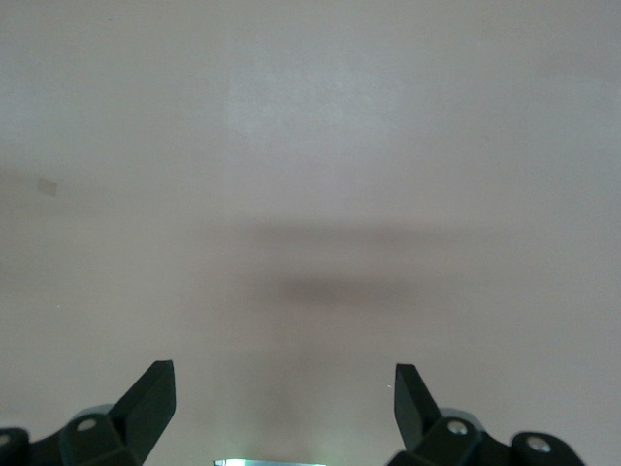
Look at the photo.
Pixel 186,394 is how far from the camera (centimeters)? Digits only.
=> 63.6
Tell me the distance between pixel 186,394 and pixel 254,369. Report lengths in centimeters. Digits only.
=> 12.9
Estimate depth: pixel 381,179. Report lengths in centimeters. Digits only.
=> 55.1
